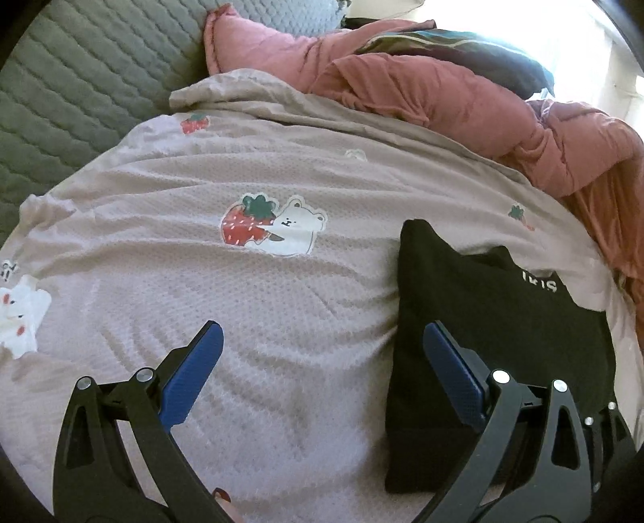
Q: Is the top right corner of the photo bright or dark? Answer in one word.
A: Bright
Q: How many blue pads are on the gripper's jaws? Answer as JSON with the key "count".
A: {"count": 2}
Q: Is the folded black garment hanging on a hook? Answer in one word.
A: No
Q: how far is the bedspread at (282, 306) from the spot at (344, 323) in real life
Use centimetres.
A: The actual distance between the spot at (344, 323) and the bedspread at (282, 306) is close to 4.6 cm.
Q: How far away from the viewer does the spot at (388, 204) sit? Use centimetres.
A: The distance between the lens and the spot at (388, 204) is 26.8 cm.
